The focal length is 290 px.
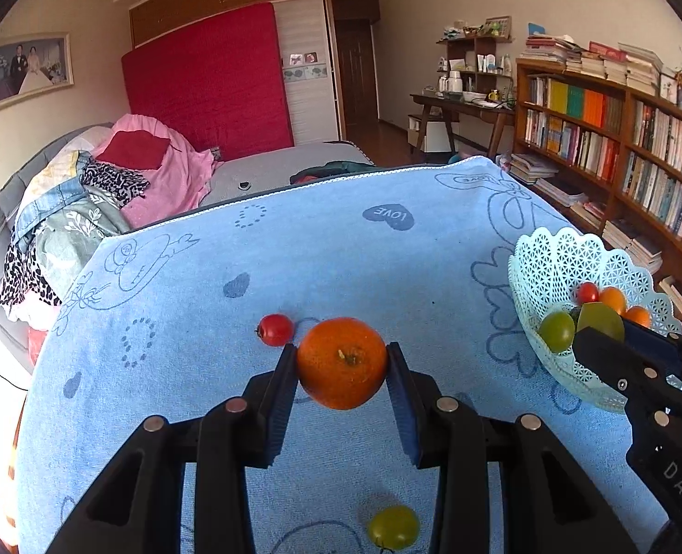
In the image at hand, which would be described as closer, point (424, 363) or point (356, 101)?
point (424, 363)

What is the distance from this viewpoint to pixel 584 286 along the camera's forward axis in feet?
0.703

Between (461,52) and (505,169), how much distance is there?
52.91 inches

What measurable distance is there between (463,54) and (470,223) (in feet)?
8.661

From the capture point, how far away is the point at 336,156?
1777mm

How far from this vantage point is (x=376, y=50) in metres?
3.897

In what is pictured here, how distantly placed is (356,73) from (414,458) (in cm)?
572.3

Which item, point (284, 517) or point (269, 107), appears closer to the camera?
point (284, 517)

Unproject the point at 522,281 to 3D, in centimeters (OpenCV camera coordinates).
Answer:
(16.5, 0.4, 22.1)

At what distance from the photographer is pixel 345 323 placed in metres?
0.115

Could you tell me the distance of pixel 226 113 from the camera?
2426 millimetres

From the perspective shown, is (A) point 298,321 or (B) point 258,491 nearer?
(B) point 258,491

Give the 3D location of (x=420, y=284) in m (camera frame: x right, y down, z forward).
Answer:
(0.080, 0.007, 0.279)

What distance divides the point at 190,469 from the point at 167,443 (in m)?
0.152

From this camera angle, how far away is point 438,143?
2.576m

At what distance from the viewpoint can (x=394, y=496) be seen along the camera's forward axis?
5.48 inches

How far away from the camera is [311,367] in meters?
0.105
